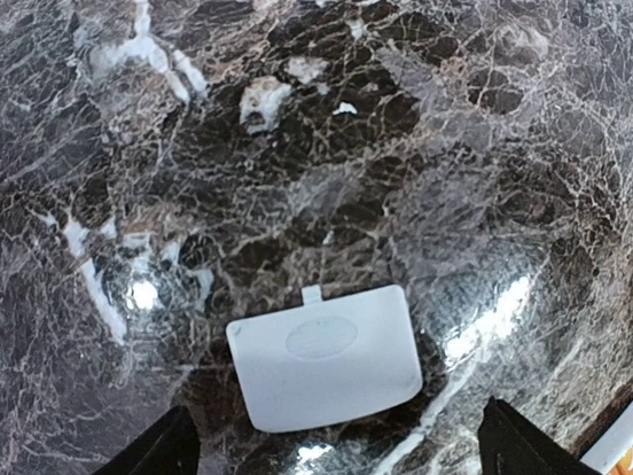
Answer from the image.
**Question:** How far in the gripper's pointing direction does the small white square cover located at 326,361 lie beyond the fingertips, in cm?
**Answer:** ~1.4 cm

